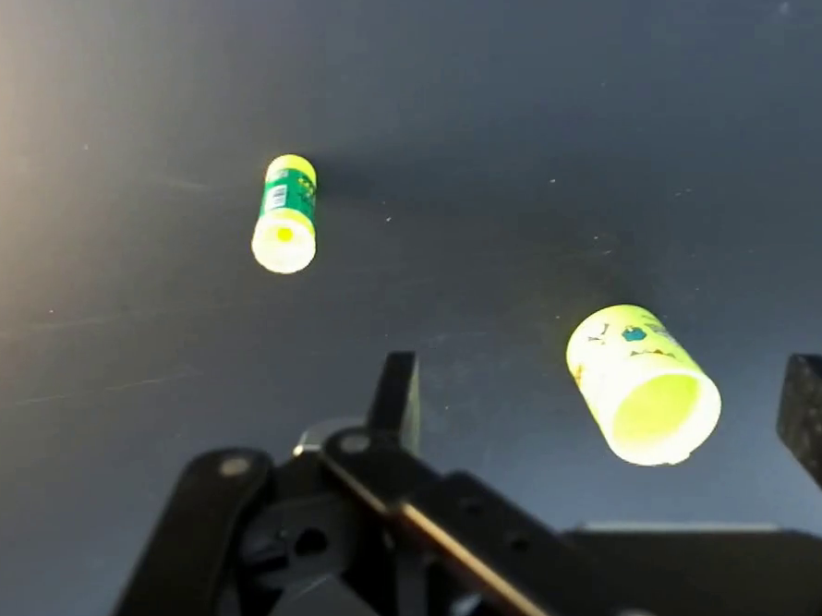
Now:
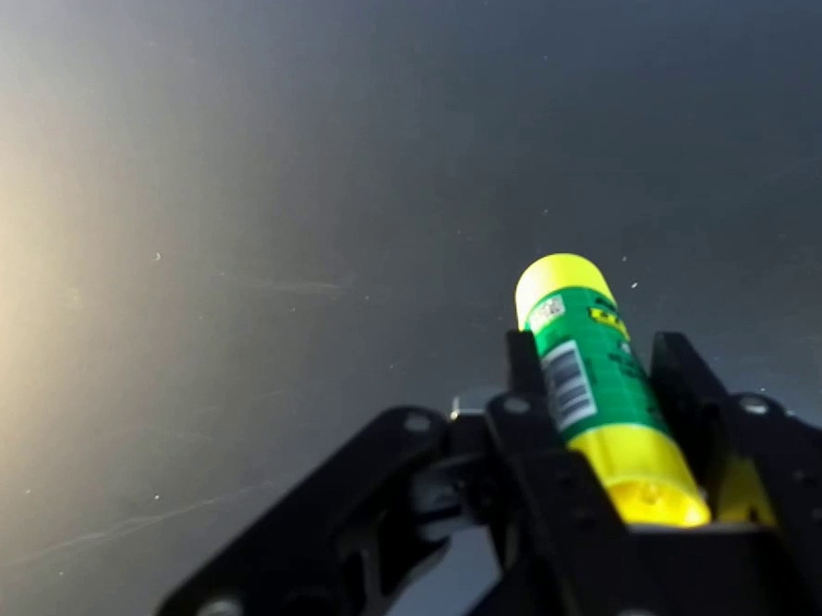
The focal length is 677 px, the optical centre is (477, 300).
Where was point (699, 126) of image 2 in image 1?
[433, 132]
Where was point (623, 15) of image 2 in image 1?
[395, 63]
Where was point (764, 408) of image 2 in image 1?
on the gripper
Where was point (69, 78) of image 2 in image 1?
[52, 29]
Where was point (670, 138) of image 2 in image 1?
[417, 137]
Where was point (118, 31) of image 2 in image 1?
[90, 9]
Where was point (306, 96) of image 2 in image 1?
[202, 70]
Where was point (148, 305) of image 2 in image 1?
[74, 178]
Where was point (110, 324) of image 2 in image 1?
[45, 186]
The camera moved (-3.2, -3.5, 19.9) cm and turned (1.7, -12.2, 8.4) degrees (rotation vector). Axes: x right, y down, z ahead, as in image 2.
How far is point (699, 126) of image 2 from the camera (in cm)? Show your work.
In image 1: (433, 132)
Lens distortion: small
With the camera's turn undone = (433, 132) rotated by (-1.7, 12.2, -8.4) degrees = (555, 150)
Shift in x = 555 - 699 = -144 px
Pixels from centre = 555 - 477 = 78 px
Depth = (focal length * move right - pixels from centre * move ahead) / shift = (677 * (-3.2) - 78 * 19.9) / (-144) = (-2166.4 - 1552.2) / (-144) = -3718.6 / (-144) = 25.8 cm
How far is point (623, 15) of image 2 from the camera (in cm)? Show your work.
In image 1: (395, 63)
Lens distortion: small
With the camera's turn undone = (395, 63) rotated by (-1.7, 12.2, -8.4) degrees = (508, 91)
Shift in x = 508 - 623 = -115 px
Pixels from centre = 508 - 477 = 31 px
Depth = (focal length * move right - pixels from centre * move ahead) / shift = (677 * (-3.2) - 31 * 19.9) / (-115) = (-2166.4 - 616.9) / (-115) = -2783.3 / (-115) = 24.2 cm
